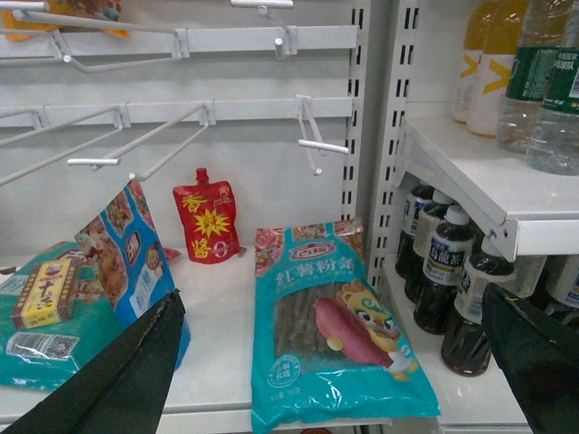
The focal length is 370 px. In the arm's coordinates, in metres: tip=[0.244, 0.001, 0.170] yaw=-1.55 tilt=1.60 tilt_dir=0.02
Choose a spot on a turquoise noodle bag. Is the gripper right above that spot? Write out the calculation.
Turquoise noodle bag: pixel (335, 325)
Going straight down, the gripper lands: below the picture
Offset right in the picture ~ 0.036 m
Offset up in the picture ~ 0.259 m
Picture right, in the arm's axes = (cos(yaw), sin(yaw)) = (cos(-1.55), sin(-1.55)) = (0.021, -1.000)
Picture up, in the arm's axes = (-sin(yaw), cos(yaw)) = (1.000, 0.021)
Move = offset right * picture right + offset up * picture up = 0.036 * (0.021, -1.000) + 0.259 * (1.000, 0.021) = (0.260, -0.031) m
New position = tip + move = (0.244, 0.001) + (0.260, -0.031) = (0.504, -0.030) m
Length of the move = sqrt(0.260**2 + (-0.031)**2) = 0.262 m
Lined up (within 0.02 m)? 0.262 >= 0.02, so no
